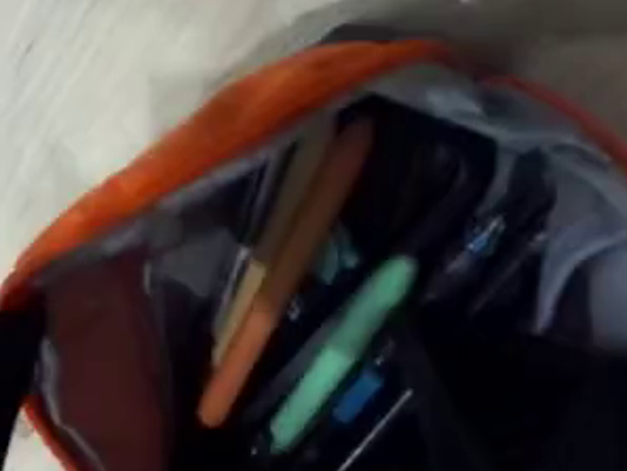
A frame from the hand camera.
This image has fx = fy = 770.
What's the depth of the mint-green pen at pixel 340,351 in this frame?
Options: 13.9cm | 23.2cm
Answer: 23.2cm
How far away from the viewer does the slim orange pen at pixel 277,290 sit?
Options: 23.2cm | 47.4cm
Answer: 23.2cm
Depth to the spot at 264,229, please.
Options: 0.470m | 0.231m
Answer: 0.231m
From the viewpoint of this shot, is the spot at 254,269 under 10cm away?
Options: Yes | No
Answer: No
